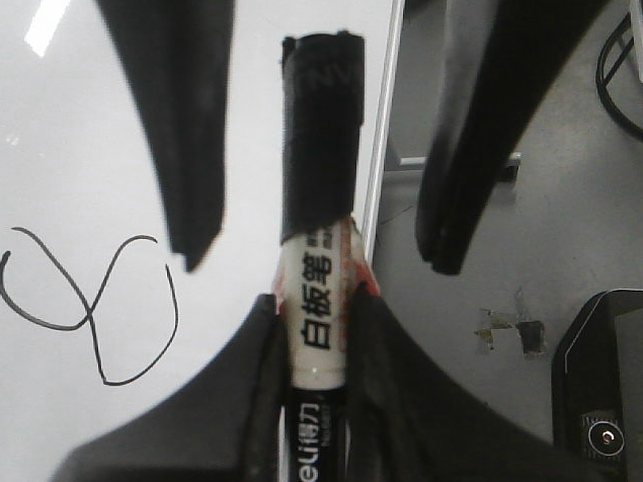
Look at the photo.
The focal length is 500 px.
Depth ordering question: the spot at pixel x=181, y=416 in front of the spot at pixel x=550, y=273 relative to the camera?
Yes
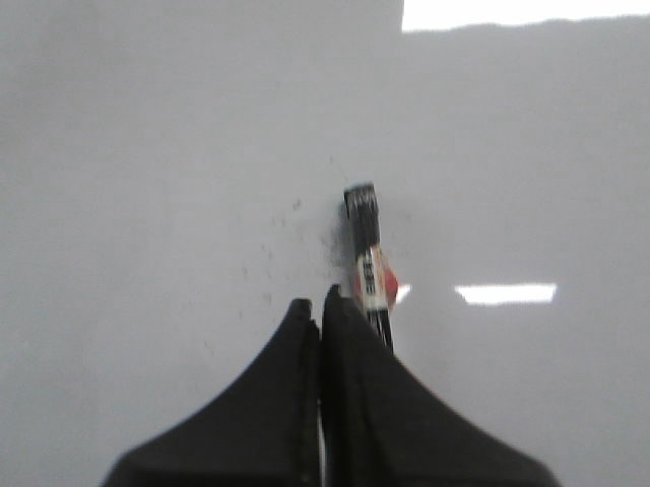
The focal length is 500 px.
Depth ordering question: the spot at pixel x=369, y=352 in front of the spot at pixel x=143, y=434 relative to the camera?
Yes
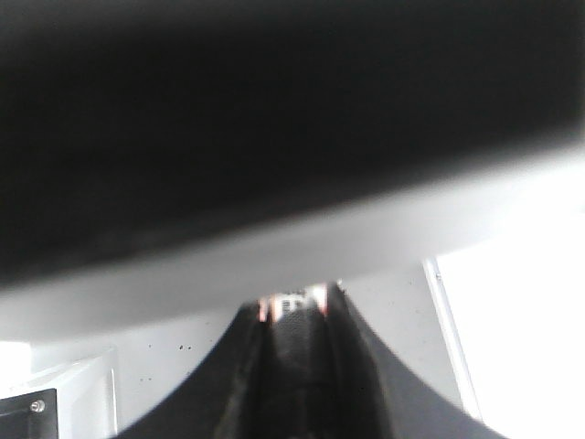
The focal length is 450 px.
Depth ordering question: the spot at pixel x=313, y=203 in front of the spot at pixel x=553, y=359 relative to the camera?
Yes
